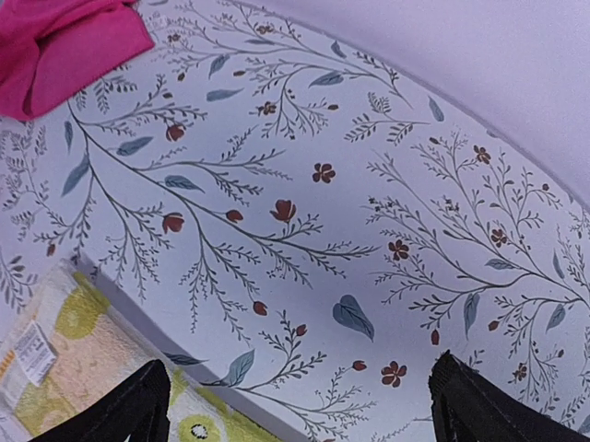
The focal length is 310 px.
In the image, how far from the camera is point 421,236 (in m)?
0.21

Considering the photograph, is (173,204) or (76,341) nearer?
(76,341)

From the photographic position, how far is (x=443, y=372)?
3.35 inches

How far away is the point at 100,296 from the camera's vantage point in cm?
17.0

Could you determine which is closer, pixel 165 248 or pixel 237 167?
pixel 165 248

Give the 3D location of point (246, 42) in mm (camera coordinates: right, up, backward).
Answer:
(-47, 168, -265)

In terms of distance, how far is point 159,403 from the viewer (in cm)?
8.4

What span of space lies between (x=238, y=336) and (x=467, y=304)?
154 mm

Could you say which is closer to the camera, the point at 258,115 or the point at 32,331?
the point at 32,331

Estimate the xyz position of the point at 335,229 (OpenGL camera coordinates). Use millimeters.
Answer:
(25, -7, -203)

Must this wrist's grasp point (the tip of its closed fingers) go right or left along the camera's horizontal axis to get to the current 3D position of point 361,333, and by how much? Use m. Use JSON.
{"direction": "right", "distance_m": 0.038}

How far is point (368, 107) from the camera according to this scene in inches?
9.61

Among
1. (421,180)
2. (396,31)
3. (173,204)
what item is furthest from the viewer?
(396,31)

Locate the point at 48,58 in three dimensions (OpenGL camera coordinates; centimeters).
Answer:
(-28.3, 18.3, -24.8)

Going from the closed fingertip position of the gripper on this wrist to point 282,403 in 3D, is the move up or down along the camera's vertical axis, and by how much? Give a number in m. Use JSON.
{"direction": "down", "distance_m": 0.056}

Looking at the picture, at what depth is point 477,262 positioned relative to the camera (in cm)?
20.2

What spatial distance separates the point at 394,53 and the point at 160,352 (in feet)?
1.05

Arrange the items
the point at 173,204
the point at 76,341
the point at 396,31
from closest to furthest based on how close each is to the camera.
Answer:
1. the point at 76,341
2. the point at 173,204
3. the point at 396,31

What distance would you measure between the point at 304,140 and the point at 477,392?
0.647 feet

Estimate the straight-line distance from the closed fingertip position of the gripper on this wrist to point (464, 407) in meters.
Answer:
0.05

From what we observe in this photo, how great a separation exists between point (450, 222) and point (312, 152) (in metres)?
0.11

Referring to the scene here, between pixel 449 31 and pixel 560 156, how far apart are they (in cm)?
16.6

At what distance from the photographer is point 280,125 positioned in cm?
23.0

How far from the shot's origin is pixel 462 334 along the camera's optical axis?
0.599 feet

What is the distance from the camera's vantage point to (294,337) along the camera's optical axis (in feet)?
0.58

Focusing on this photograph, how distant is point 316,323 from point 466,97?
0.25m

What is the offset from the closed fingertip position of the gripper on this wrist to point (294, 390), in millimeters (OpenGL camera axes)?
(-2, -49, -72)
